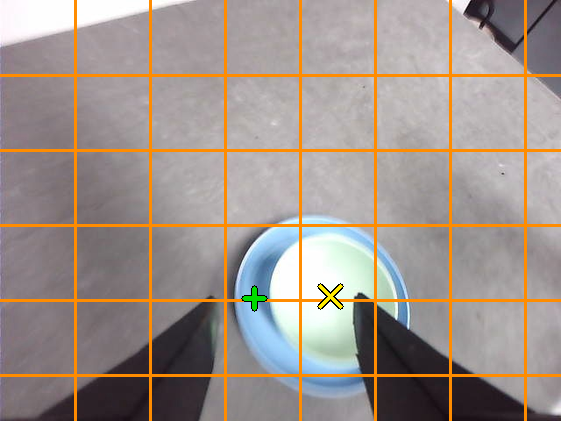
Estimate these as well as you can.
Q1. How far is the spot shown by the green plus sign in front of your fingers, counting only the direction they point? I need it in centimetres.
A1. 27.2 cm

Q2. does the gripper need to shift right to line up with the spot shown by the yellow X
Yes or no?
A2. yes

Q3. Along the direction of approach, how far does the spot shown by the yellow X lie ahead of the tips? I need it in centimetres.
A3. 29.6 cm

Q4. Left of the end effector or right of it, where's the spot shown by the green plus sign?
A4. left

